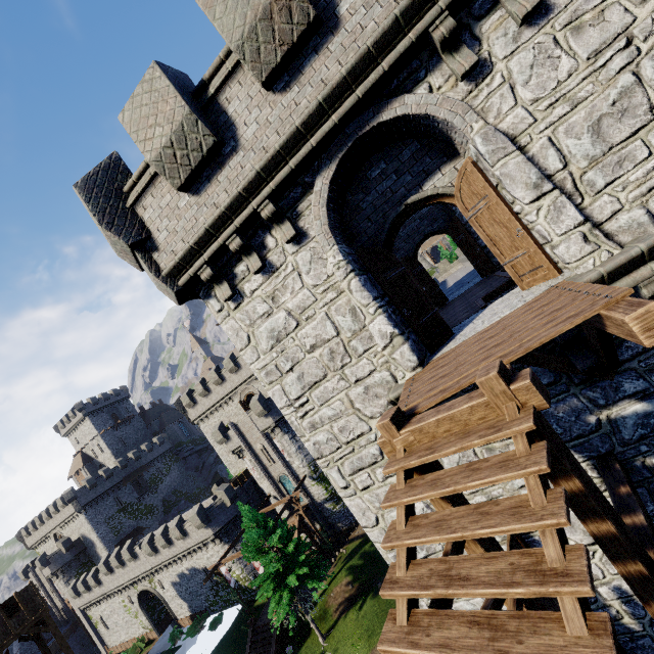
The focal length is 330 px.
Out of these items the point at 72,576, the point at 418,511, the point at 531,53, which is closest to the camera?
the point at 531,53

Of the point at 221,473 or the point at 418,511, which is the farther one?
the point at 221,473

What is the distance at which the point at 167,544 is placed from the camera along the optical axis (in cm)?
3791

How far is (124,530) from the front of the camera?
5734cm

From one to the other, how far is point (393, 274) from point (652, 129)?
169 inches

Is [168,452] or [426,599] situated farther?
[168,452]

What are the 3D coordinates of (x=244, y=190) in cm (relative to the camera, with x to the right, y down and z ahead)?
(-160, -266, 638)

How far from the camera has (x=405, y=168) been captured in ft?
22.4

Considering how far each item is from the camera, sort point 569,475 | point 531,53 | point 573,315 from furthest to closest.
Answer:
point 531,53, point 573,315, point 569,475

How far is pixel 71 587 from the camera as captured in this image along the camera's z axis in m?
46.6

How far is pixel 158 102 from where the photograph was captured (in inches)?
240

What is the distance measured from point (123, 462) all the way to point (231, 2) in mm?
75371

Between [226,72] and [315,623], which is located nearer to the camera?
[226,72]

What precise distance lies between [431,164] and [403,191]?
74cm

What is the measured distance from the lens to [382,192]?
7.05 m

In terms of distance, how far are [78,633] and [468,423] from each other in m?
79.0

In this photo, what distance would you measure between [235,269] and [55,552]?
7294cm

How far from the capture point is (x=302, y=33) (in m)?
5.30

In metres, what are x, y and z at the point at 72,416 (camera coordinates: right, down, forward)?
(-53.70, 18.83, 68.88)

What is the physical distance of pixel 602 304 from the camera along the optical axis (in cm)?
351

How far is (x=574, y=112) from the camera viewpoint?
4.91 m

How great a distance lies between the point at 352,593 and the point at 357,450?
85.7 ft

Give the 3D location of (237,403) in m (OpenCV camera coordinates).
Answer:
(-11.34, 9.65, 41.47)
